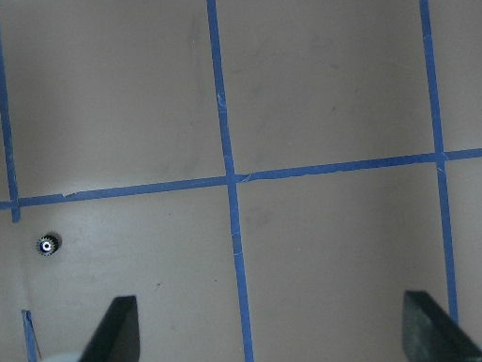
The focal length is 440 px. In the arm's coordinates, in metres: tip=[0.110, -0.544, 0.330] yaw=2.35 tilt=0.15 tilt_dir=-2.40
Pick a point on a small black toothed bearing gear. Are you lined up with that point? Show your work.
Small black toothed bearing gear: pixel (49, 244)
Where the gripper would land: (246, 210)
Error right in the picture ~ -0.223 m
Error up in the picture ~ -0.032 m
Picture right, in the arm's axes = (cos(yaw), sin(yaw)) = (cos(2.35), sin(2.35)) = (-0.703, 0.711)
Picture up, in the arm's axes = (-sin(yaw), cos(yaw)) = (-0.711, -0.703)
Move = error right * picture right + error up * picture up = -0.223 * (-0.703, 0.711) + (-0.032) * (-0.711, -0.703) = (0.180, -0.136) m
Target = tip + move = (0.110, -0.544) + (0.180, -0.136) = (0.290, -0.680) m
Length of the move = sqrt(0.180**2 + (-0.136)**2) = 0.226 m
Lined up (within 0.02 m)? 0.226 >= 0.02, so no
